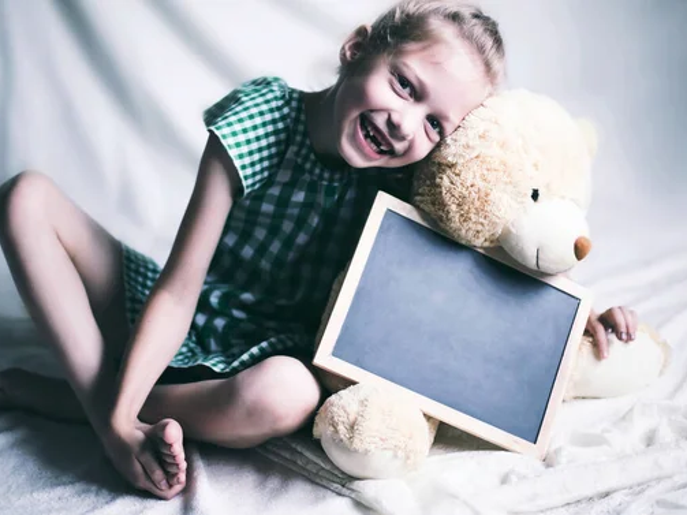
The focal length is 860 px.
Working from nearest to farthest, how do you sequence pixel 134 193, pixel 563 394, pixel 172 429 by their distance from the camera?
pixel 172 429
pixel 563 394
pixel 134 193

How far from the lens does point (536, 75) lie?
73.7 inches

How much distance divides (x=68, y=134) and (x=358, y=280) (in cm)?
84

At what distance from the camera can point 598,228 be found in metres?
1.78

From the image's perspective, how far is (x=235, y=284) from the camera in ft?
3.79

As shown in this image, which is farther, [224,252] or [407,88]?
[224,252]

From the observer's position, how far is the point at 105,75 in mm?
1607

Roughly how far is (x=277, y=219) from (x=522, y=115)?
33 cm

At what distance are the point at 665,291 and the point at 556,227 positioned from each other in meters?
0.62

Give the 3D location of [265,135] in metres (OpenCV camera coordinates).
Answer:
(-0.09, -0.15, 1.04)

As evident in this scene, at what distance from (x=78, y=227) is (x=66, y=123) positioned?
60 cm

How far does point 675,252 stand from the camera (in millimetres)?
1686

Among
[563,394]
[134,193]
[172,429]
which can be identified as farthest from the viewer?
[134,193]

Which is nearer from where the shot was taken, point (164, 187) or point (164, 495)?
point (164, 495)

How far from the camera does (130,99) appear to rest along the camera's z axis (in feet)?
5.32

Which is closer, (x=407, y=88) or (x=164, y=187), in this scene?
(x=407, y=88)

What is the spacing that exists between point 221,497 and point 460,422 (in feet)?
0.94

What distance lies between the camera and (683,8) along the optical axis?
1.94m

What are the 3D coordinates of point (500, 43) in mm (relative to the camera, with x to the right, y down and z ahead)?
(191, -261, 1041)

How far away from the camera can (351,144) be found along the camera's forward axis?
0.99 meters

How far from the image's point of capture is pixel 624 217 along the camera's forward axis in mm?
1826

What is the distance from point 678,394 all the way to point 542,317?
0.88 feet

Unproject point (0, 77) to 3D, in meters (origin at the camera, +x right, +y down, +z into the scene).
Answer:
(-0.62, -0.33, 1.55)
